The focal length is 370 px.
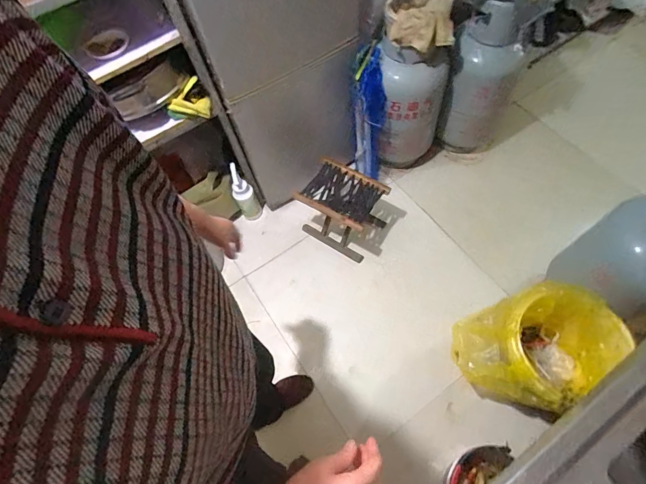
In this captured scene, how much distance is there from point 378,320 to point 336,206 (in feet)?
1.582

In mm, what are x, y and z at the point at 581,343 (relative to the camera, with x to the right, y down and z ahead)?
(769, 303, 1080)

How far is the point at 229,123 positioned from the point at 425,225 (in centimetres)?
92.3

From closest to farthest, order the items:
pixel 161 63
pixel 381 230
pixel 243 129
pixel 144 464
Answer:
pixel 144 464
pixel 161 63
pixel 243 129
pixel 381 230

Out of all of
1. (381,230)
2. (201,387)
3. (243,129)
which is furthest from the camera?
(381,230)

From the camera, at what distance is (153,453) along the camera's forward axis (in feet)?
0.748

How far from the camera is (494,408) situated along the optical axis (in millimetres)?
1214

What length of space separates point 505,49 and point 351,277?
993 mm

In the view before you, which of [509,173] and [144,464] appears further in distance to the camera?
[509,173]

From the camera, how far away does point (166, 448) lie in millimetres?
236

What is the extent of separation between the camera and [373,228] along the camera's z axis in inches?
61.36

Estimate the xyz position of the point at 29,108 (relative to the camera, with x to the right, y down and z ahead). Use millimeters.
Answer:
(-162, -74, 206)

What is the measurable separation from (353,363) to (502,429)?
0.539m

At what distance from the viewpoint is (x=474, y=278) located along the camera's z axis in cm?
146.6

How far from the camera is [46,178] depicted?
0.210 metres

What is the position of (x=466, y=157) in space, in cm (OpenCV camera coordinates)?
(67.1, -39.3, 169.9)

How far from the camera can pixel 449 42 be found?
1181 mm

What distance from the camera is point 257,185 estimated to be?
1.492 m

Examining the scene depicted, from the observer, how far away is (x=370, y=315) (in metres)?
1.477

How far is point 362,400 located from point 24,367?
1.324 m

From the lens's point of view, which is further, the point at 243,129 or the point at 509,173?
the point at 509,173

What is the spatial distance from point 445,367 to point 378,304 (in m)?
0.336

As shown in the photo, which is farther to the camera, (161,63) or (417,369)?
(417,369)
